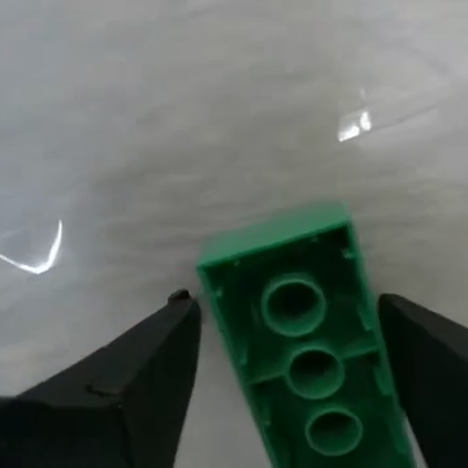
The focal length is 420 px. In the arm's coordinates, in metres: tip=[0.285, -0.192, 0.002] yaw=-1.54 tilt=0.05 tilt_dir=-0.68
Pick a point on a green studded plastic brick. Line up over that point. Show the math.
Green studded plastic brick: at (281, 268)
Where the gripper would land: (293, 311)
Gap right in the picture: about -0.005 m
Gap up in the picture: about 0.018 m
Picture right, in the arm's axes = (cos(yaw), sin(yaw)) = (cos(-1.54), sin(-1.54)) = (0.031, -1.000)
Picture up, in the arm's axes = (-sin(yaw), cos(yaw)) = (1.000, 0.031)
Move = gap right * picture right + gap up * picture up = -0.005 * (0.031, -1.000) + 0.018 * (1.000, 0.031) = (0.018, 0.006) m
New position = tip + move = (0.285, -0.192) + (0.018, 0.006) = (0.303, -0.186) m
Length of the move = sqrt(0.018^2 + 0.006^2) = 0.019 m
Lined up to begin with (within 0.02 m)? 0.019 < 0.02, so yes
